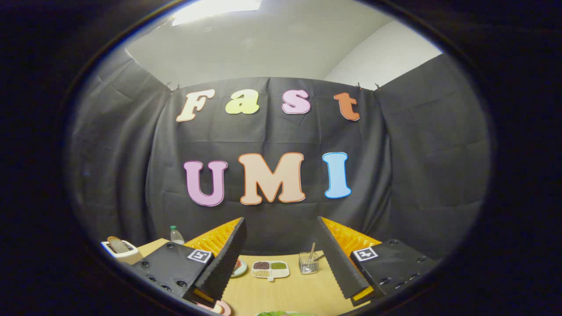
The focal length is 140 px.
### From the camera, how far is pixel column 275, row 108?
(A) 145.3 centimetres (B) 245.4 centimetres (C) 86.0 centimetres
(C) 86.0 centimetres

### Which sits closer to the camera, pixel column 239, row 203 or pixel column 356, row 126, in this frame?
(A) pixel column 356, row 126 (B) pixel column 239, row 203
(B) pixel column 239, row 203

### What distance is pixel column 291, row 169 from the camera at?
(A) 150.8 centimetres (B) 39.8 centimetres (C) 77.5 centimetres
(C) 77.5 centimetres

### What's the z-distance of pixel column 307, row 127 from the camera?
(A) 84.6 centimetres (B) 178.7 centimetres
(A) 84.6 centimetres

